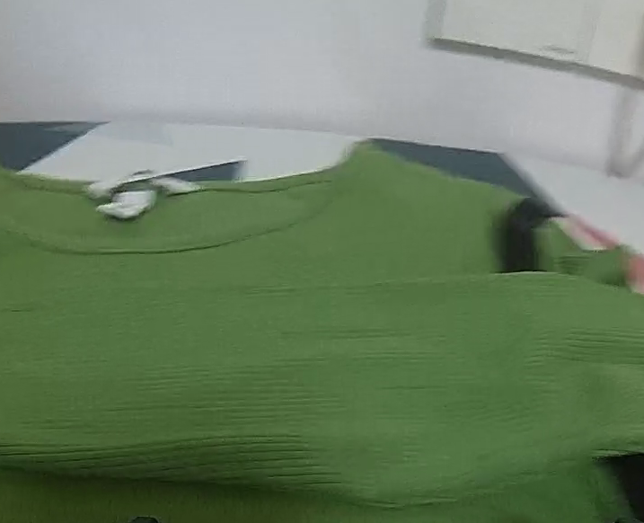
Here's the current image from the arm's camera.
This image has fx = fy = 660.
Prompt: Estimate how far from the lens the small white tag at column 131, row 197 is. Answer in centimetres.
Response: 32.9cm

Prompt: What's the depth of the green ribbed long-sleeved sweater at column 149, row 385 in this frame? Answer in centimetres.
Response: 22.0cm

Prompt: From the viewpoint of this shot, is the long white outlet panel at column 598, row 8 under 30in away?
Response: yes

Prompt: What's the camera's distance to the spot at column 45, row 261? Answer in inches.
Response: 11.3in

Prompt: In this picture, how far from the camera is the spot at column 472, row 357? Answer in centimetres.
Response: 23.7cm

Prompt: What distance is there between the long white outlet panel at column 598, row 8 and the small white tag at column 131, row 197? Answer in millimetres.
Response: 279mm

